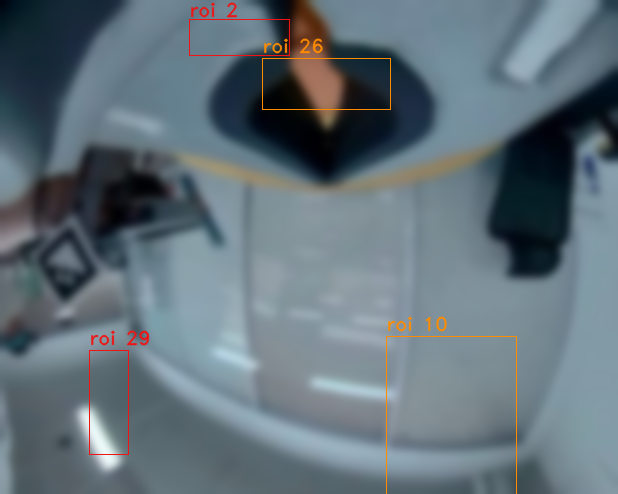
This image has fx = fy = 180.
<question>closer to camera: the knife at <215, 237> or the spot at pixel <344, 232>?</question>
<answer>The knife at <215, 237> is closer to the camera.</answer>
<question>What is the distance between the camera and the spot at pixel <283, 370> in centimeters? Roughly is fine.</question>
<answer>Roughly 117cm.</answer>
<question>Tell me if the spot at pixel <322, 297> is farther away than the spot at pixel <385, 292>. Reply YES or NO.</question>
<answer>YES</answer>
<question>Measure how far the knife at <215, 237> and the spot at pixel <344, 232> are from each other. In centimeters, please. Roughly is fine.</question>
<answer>Looks like 91cm.</answer>
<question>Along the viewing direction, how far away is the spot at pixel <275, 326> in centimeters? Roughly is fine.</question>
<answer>Roughly 122cm from the viewpoint.</answer>
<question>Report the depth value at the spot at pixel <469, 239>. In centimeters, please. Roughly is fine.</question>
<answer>The spot at pixel <469, 239> sits about 80cm away.</answer>
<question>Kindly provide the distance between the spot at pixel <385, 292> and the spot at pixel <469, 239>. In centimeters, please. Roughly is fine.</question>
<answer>I get 55cm.</answer>
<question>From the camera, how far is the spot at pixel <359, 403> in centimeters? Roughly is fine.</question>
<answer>Approximately 93cm.</answer>
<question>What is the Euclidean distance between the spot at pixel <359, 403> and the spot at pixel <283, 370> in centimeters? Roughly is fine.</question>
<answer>It's about 59cm.</answer>
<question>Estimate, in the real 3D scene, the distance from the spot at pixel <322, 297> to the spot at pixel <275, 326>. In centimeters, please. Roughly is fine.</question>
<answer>My estimate is 42cm.</answer>
